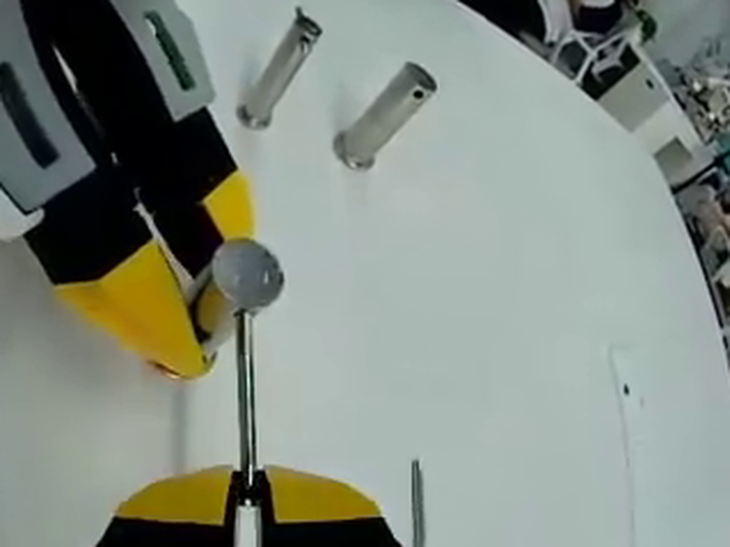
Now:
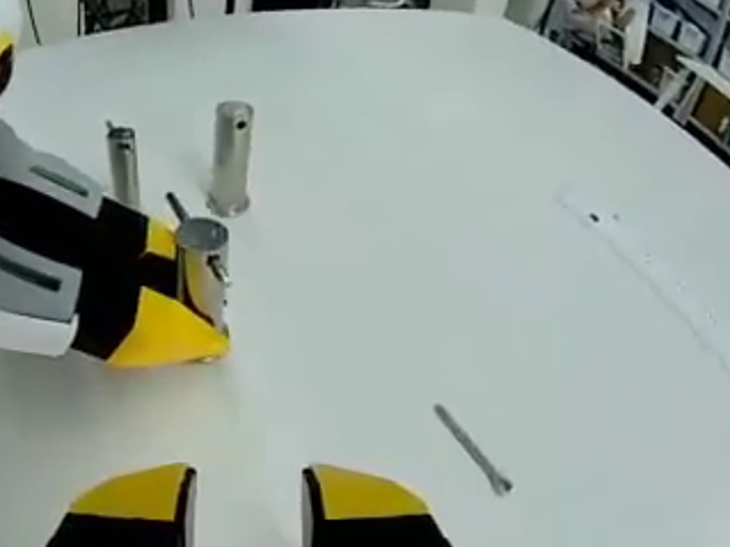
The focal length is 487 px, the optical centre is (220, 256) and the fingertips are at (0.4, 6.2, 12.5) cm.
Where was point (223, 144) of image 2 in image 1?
[388, 100]
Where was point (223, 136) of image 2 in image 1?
[393, 92]
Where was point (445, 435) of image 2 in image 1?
[404, 494]
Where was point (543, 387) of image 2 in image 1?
[501, 506]
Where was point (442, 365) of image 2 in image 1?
[434, 435]
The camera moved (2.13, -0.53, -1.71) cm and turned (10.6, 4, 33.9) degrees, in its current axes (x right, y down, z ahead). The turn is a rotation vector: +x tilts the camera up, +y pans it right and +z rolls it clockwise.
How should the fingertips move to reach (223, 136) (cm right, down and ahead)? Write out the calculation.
Same point in image 1: (393, 92)
Lens distortion: too large to triangulate
Depth by eye ≈ 24.9 cm
Right of the camera ≈ 0.1 cm
Down from the camera ≈ -6.3 cm
From the fingertips = (right, down, depth) - fingertips = (0.1, -6.3, 24.9) - (0.4, 6.2, 12.5) = (-0.3, -12.5, 12.4) cm
Would closing now pinch that exact spot? no
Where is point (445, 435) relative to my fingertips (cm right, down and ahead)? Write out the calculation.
Same point in image 1: (404, 494)
Lens distortion: too large to triangulate
Depth by eye ≈ 18.4 cm
Right of the camera ≈ 9.7 cm
Down from the camera ≈ 7.8 cm
From the fingertips = (right, down, depth) - fingertips = (9.7, 7.8, 18.4) - (0.4, 6.2, 12.5) = (9.3, 1.6, 5.9) cm
Would closing now pinch that exact spot? no
